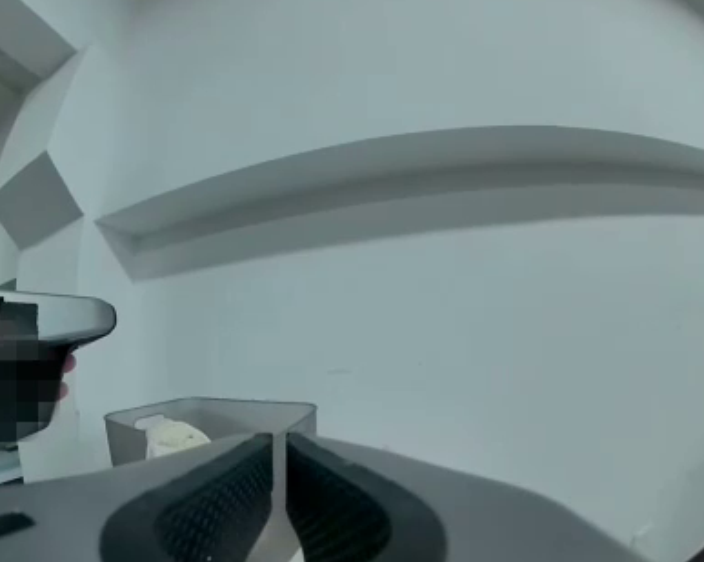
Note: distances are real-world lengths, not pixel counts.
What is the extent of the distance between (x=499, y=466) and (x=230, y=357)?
26.59 inches

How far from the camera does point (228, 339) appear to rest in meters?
0.602

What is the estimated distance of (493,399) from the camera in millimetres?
564

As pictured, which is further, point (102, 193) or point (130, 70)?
point (130, 70)

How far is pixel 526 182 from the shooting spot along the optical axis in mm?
656

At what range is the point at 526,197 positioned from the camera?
0.649 metres

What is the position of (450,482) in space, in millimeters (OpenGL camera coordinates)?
(31, -57, -69)

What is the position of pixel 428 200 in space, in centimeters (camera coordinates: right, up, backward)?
(18.2, 18.6, -65.2)

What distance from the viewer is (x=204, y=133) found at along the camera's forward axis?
53.5 cm

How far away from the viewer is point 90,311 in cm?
12.2

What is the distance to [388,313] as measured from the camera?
60.6cm

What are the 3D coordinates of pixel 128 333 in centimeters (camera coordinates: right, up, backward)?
(-60.9, -14.1, -58.7)

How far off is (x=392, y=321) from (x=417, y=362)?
0.105 meters

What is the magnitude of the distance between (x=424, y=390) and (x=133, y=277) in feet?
2.714

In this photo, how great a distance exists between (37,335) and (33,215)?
81.8cm

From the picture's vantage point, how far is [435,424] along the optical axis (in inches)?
21.92

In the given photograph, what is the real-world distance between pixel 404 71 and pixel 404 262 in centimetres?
42.3

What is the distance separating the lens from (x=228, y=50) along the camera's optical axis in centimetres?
60.0

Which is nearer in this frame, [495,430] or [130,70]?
[495,430]

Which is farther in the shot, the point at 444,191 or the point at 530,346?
the point at 444,191

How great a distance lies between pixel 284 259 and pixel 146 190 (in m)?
0.375
